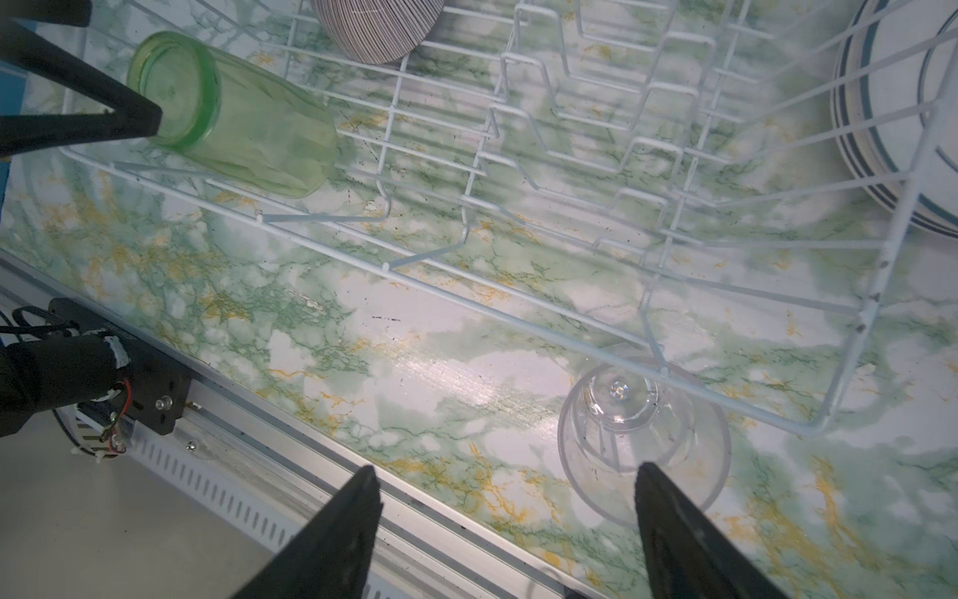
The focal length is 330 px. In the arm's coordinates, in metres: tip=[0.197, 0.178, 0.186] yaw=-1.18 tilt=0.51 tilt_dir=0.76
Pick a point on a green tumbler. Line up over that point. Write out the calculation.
Green tumbler: pixel (241, 121)
Where the gripper would land: (546, 358)
Error right in the picture ≈ -0.182 m
Error up in the picture ≈ 0.150 m
Picture right, in the arm's axes = (cos(yaw), sin(yaw)) = (cos(-1.18), sin(-1.18)) = (0.381, -0.925)
Picture up, in the arm's axes = (-sin(yaw), cos(yaw)) = (0.925, 0.381)
Move = error right · picture right + error up · picture up = -0.182 · (0.381, -0.925) + 0.150 · (0.925, 0.381) = (0.069, 0.226) m
Goal = tip + move = (0.197, 0.178) + (0.069, 0.226) = (0.266, 0.404) m
Length of the move = √(0.069² + 0.226²) = 0.236 m
Already lined up (within 0.02 m)? 0.236 ≥ 0.02, so no
